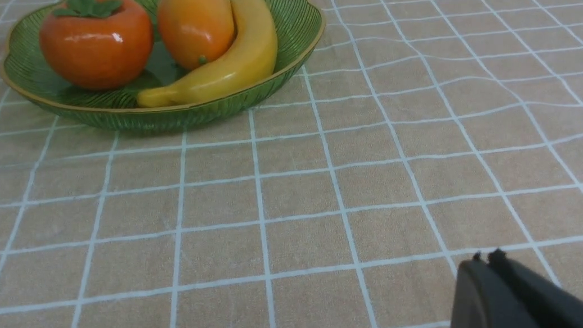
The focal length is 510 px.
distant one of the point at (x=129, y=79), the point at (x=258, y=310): the point at (x=129, y=79)
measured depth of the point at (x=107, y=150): 350 mm
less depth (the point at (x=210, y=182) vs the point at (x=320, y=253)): the point at (x=320, y=253)
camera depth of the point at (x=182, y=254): 278 mm
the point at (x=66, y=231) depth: 295 mm
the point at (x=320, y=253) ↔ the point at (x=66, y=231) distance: 148 mm
